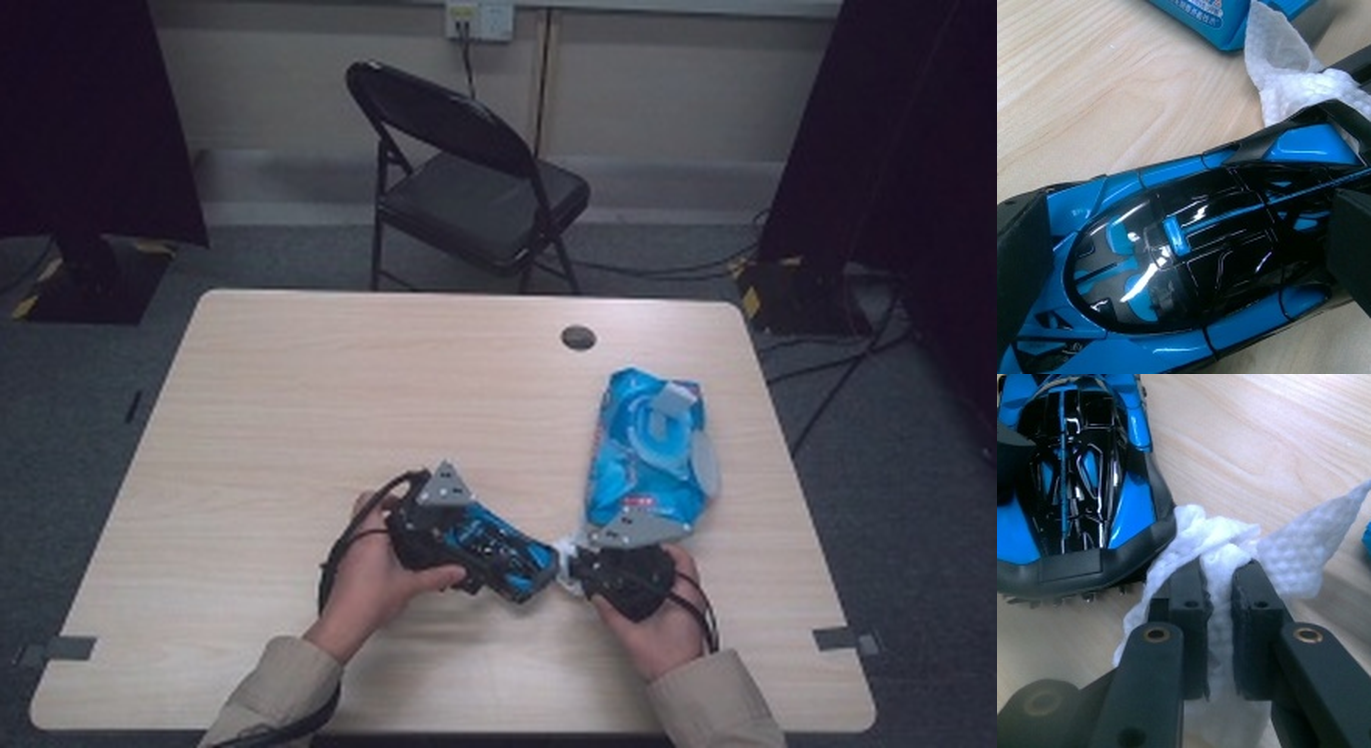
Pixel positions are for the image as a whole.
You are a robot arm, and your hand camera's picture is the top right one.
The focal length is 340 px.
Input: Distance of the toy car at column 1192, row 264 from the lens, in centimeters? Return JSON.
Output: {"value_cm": 9}
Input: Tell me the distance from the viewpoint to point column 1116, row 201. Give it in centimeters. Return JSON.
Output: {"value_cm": 11}
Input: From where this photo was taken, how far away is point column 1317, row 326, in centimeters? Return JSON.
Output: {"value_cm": 12}
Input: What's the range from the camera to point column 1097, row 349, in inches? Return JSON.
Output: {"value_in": 3}
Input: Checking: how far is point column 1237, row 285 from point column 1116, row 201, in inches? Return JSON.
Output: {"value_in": 2}
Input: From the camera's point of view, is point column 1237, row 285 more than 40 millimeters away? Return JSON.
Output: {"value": true}
